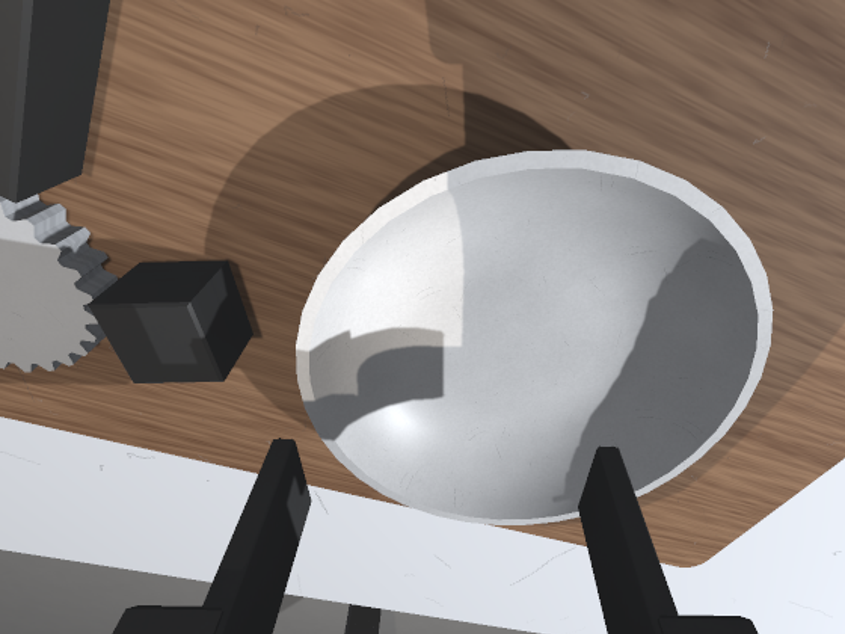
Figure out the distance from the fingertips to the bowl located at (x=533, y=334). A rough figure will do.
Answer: 0.04 m
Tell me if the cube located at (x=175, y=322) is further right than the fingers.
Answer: no
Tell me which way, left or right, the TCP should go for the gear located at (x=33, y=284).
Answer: left
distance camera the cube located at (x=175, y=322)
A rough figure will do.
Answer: 0.10 m
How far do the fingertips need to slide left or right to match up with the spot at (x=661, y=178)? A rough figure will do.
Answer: right 0.04 m
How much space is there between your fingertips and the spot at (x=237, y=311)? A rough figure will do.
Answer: 0.07 m
